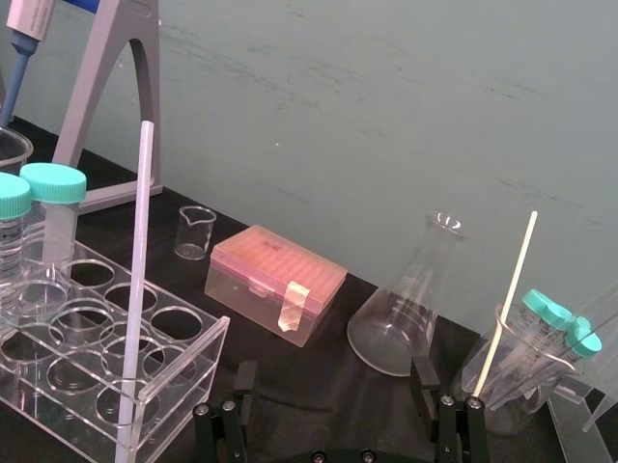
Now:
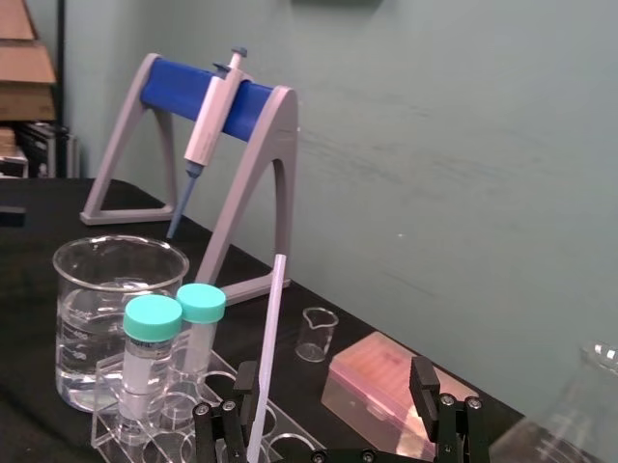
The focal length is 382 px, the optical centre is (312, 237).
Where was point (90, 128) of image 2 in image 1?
out of view
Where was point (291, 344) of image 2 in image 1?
[169, 246]
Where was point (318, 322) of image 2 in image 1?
[195, 219]
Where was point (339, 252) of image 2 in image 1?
[215, 163]
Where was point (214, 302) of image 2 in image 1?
[71, 180]
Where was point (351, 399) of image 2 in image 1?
[233, 285]
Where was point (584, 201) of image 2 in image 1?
[437, 109]
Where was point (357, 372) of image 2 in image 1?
[238, 258]
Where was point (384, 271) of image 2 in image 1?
[262, 181]
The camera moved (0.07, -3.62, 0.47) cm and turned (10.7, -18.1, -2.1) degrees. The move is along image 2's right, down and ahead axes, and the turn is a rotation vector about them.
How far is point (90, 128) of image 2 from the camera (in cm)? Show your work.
Same point in image 1: out of view, so can't triangulate
Depth by eye: about 151.9 cm
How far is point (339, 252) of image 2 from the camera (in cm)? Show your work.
Same point in image 1: (215, 163)
Lens distortion: small
Without the rotation = (215, 163) rotated by (-10.7, 18.1, 2.1) degrees = (340, 236)
Shift in y = 236 - 252 = -16 px
Pixels from centre = 236 - 237 = -1 px
Depth = (focal length * move down - pixels from centre * move ahead) / shift = (382 * (-3.62) - (-1) * 0.47) / (-16) = (-1382.84 - (-0.47)) / (-16) = -1382.37 / (-16) = 86.4 cm
